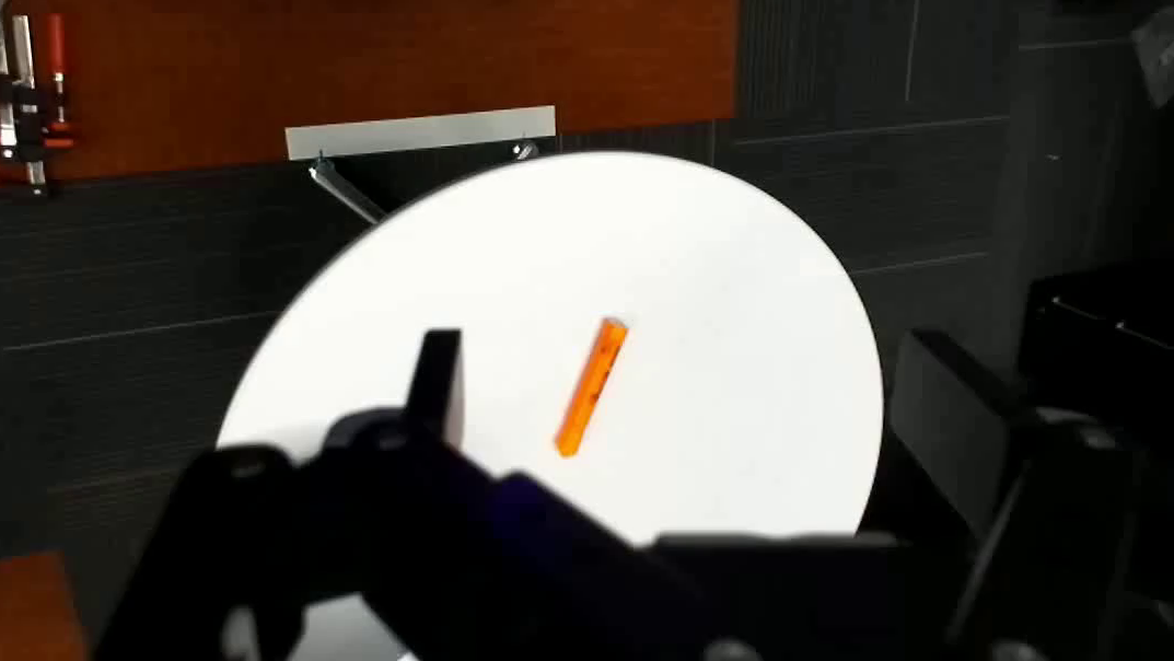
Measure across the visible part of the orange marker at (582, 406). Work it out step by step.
Real span ≈ 11.4 cm
Edge pixels: (563, 455), (617, 321)
Span in the image = √((617 − 563)² + (455 − 321)²) = 144 px
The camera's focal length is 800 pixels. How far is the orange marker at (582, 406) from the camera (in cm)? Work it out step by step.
Distance = focal length × real span ÷ span in the image = 800 × 11.4 ÷ 144 = 63.3 cm
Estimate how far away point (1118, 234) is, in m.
1.786
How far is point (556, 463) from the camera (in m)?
0.670
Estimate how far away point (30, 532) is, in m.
1.307
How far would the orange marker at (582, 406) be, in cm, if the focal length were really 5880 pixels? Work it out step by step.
Distance = focal length × real span ÷ span in the image = 5880 × 11.4 ÷ 144 = 465.5 cm
